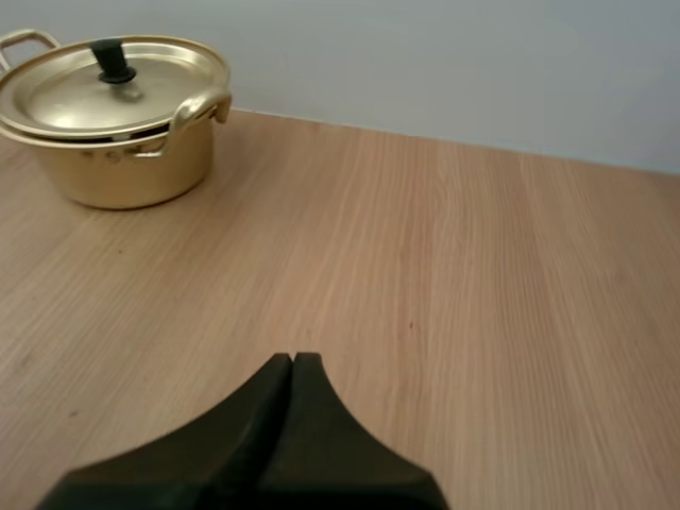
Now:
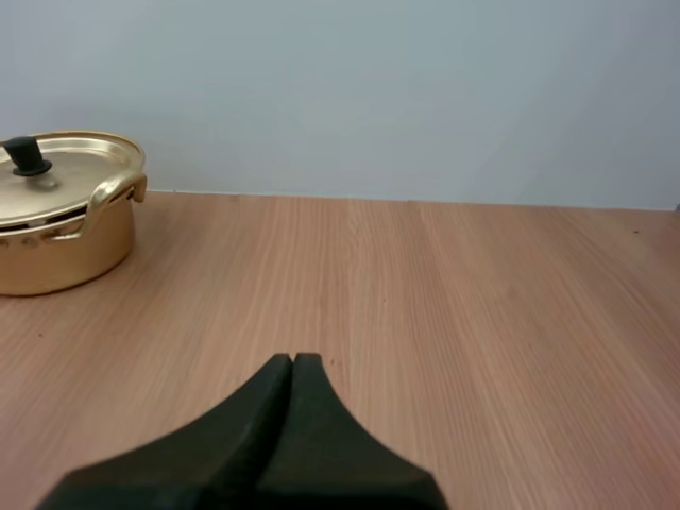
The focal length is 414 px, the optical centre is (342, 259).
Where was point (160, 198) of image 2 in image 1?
[240, 118]
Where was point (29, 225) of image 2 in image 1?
[113, 139]
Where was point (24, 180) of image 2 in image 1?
[109, 87]
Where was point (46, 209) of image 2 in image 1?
[130, 123]
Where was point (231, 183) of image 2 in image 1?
[314, 108]
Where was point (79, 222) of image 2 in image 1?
[161, 140]
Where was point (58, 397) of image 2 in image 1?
[136, 319]
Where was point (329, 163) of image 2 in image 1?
[425, 96]
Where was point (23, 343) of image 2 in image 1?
[105, 258]
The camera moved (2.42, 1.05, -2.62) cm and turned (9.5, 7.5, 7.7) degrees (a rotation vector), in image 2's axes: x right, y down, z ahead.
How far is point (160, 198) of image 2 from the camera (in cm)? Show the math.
Same point in image 1: (240, 118)
Lens distortion: small
Without the rotation = (240, 118) rotated by (-9.5, -7.5, -7.7) degrees = (172, 205)
Parallax in x = 172 - 160 = 12 px
Pixels from centre = 172 - 342 = -170 px
Depth = (focal length * move right - pixels from centre * move ahead) / parallax = (414 * 2.42 - (-170) * (-2.62)) / 12 = (1001.88 - 445.4) / 12 = 556.48 / 12 = 46.4 cm
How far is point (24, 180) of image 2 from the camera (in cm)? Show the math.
Same point in image 1: (109, 87)
Lens distortion: small
Without the rotation = (109, 87) rotated by (-9.5, -7.5, -7.7) degrees = (28, 188)
Parallax in y = 188 - 180 = 8 px, too small to triangulate
Estimated depth: about 32.1 cm
